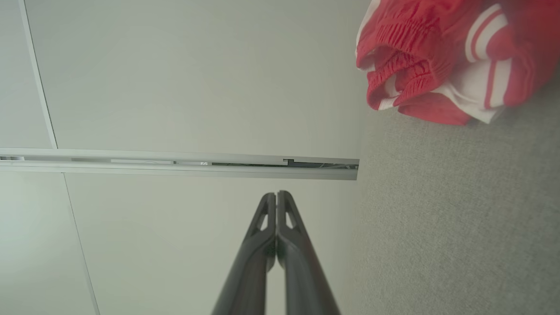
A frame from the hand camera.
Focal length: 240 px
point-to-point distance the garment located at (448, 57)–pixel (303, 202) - 61.1 cm
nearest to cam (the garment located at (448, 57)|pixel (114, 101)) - The garment located at (448, 57)
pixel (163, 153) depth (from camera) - 75.7 cm
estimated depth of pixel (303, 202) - 76.3 cm
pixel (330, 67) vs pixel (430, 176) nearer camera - Pixel (430, 176)
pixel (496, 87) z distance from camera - 17.9 cm
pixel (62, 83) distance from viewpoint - 72.3 cm
